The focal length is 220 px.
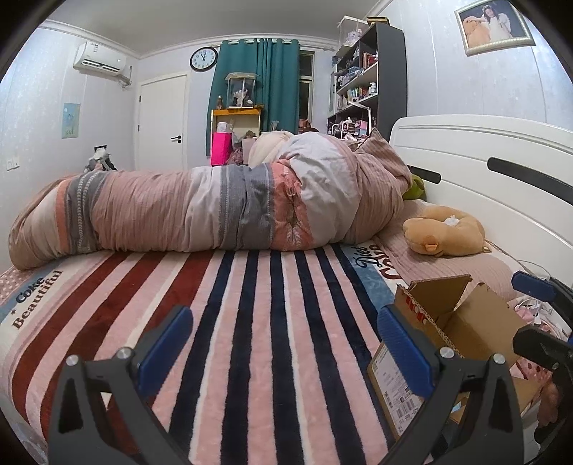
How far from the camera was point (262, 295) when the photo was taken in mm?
482

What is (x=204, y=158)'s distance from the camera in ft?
9.15

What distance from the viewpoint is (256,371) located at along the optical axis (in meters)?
0.30

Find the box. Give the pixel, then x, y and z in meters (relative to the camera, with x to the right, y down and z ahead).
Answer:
(451,333), at (0.272, 0.149, 0.264)

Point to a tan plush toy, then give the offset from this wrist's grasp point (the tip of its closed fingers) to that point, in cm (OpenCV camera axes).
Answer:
(444, 233), offset (43.0, -6.1, 35.5)

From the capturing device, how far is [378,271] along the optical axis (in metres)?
0.59

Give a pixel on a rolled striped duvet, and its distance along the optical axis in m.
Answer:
(222, 207), 0.574 m

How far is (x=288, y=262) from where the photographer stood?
2.068ft

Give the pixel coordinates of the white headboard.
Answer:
(501, 172)

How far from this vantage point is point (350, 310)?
44.2 centimetres

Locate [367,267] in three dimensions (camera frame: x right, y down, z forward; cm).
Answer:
(23.6, 7.3, 60.9)

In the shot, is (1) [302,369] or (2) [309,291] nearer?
(1) [302,369]

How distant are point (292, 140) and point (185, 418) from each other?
81.6cm

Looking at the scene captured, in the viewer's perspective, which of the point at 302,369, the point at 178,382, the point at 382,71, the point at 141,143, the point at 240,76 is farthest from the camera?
the point at 141,143

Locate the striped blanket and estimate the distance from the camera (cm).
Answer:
[251, 322], 40.0 cm

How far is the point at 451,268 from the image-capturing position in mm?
425

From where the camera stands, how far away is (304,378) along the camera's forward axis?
29.0 centimetres

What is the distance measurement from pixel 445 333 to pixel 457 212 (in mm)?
551

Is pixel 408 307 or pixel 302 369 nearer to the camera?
pixel 408 307

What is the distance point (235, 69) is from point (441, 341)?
10.590 ft

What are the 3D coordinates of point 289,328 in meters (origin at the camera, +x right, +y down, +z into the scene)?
(0.006, 0.161, 0.391)

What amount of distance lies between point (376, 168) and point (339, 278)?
369 millimetres
